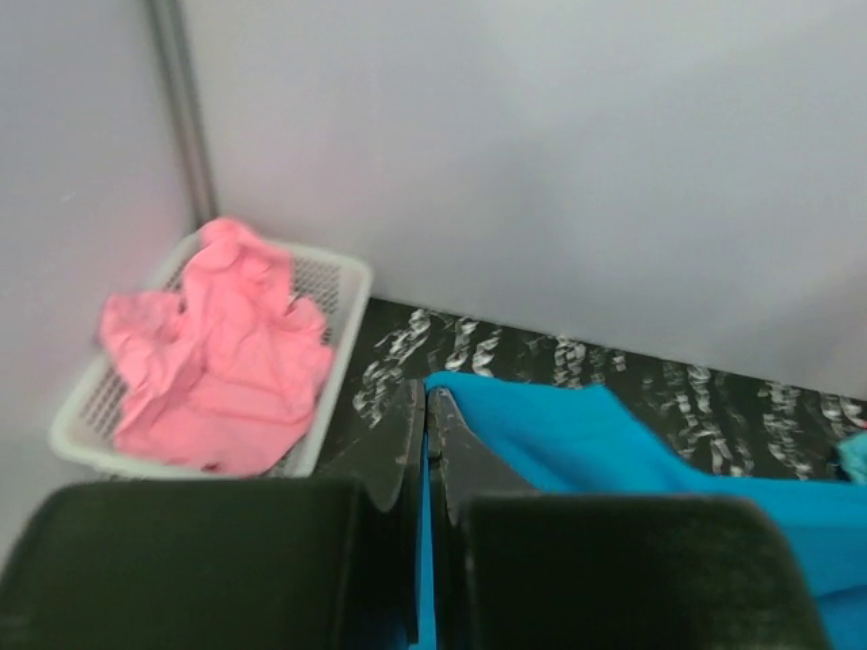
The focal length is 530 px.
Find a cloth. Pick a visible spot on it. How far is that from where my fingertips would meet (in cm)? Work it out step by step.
Where the fingertips would meet: at (428, 398), depth: about 14.9 cm
Cloth: at (224, 362), depth: about 68.2 cm
Forward = object depth - fingertip depth = 68.2 - 14.9 = 53.3 cm
Right of the fingertips: about -27.2 cm
Down from the fingertips: about 2.2 cm
Total distance = sqrt(forward^2 + right^2 + down^2) = sqrt(53.3^2 + (-27.2)^2 + 2.2^2) = 59.9 cm
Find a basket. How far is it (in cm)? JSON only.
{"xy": [339, 280], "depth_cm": 73.8}
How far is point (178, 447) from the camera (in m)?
0.60
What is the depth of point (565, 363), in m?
0.81
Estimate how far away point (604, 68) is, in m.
0.53
